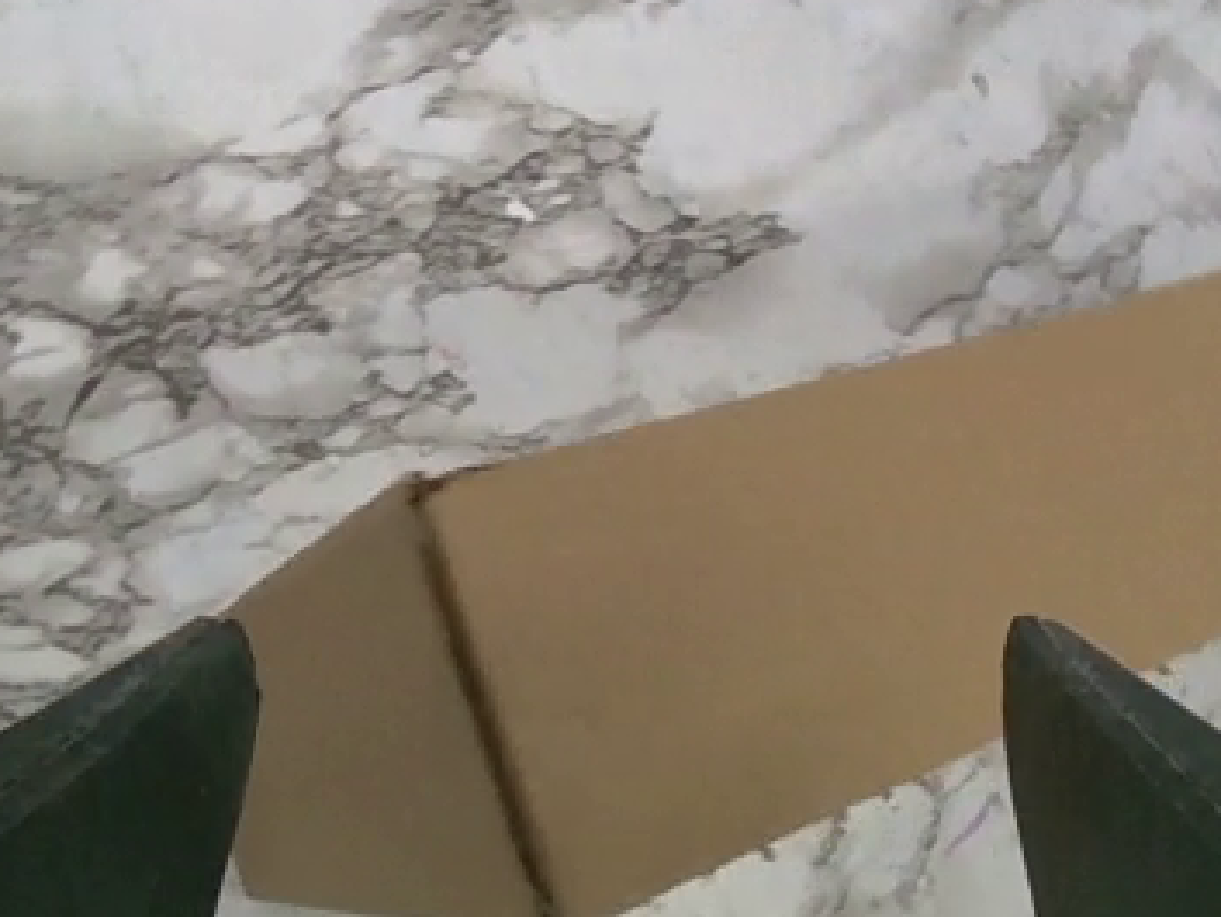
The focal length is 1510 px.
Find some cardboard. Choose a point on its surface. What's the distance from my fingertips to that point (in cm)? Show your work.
Where the fingertips would meet: at (622, 655), depth ≈ 14.9 cm
Cardboard: at (634, 638), depth ≈ 20.2 cm
Ahead = object depth - fingertip depth = 20.2 - 14.9 = 5.3 cm
Right of the fingertips ≈ -0.1 cm
Down from the fingertips ≈ 0.5 cm
Straight-line distance = √(ahead² + right² + down²) = √(5.3² + (-0.1)² + 0.5²) = 5.3 cm
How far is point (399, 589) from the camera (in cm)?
20.5
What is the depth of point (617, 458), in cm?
20.7
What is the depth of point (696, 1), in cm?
46.6
